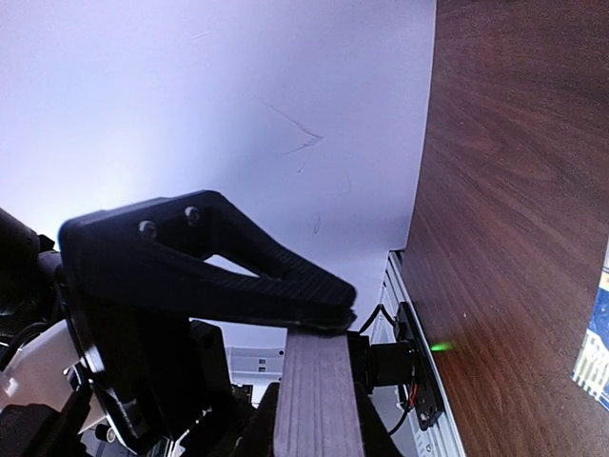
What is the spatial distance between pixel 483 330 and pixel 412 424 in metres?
0.239

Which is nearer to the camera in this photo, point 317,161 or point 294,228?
point 317,161

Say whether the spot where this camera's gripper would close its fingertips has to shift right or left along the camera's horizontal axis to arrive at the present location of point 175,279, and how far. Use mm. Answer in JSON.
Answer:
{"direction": "left", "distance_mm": 35}

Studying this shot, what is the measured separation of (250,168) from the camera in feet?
1.650

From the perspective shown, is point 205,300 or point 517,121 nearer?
point 205,300

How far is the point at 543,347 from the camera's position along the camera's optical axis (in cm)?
17.7

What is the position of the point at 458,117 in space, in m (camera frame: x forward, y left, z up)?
(0.313, -0.162, 0.118)

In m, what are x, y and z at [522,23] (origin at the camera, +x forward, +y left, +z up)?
(0.179, -0.167, 0.158)

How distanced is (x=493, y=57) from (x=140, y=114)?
1.612 ft

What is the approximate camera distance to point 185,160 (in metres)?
0.496

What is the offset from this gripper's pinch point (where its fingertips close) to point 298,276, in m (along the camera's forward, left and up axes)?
(-0.001, 0.005, 0.040)

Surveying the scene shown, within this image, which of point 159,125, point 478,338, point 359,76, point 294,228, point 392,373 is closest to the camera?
point 478,338

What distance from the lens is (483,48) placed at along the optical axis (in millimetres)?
243

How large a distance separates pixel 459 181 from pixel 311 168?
243mm

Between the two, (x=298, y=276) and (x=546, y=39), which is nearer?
(x=298, y=276)

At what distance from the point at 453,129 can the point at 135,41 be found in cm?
46.3

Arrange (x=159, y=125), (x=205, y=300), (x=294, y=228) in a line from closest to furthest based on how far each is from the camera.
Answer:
(x=205, y=300) → (x=159, y=125) → (x=294, y=228)

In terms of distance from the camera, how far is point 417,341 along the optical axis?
1.359ft

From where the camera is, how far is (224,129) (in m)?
0.470

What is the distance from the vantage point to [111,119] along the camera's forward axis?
451mm

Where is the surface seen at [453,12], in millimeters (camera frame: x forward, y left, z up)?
(285, -163, 241)

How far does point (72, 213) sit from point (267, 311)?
67.3 cm

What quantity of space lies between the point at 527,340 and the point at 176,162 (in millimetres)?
526

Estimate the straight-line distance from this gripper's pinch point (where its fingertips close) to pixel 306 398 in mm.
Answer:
27

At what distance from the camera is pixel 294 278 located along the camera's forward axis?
0.092m

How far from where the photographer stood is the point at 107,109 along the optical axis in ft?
1.449

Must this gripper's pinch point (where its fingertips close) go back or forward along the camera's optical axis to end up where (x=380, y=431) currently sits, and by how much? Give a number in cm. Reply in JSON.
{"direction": "back", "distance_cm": 2.8}
